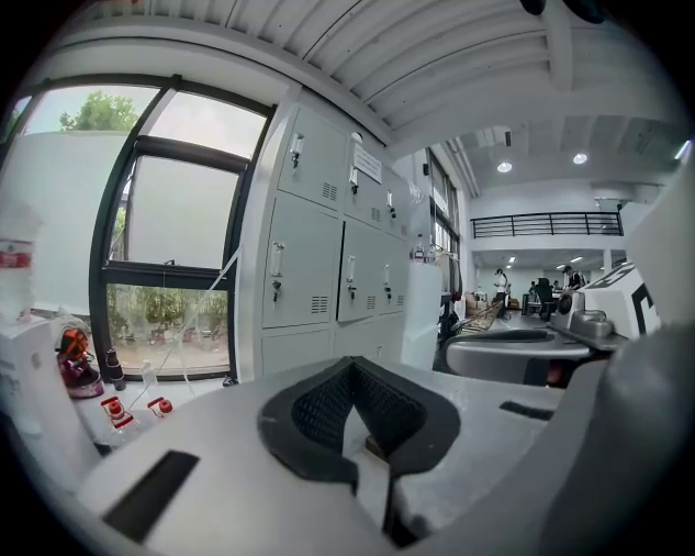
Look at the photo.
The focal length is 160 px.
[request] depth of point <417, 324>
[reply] 105.6 centimeters.
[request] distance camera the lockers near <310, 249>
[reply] 57.4 centimeters.
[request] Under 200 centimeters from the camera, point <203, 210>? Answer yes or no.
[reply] Yes.
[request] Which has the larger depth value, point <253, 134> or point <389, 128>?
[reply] Point <389, 128>.
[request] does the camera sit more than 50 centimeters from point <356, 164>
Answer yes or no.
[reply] Yes.
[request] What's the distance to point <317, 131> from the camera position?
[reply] 56.0 centimeters.
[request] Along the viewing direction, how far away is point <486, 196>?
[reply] 488.0 centimeters.
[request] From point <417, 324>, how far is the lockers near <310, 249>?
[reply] 88.2 centimeters.
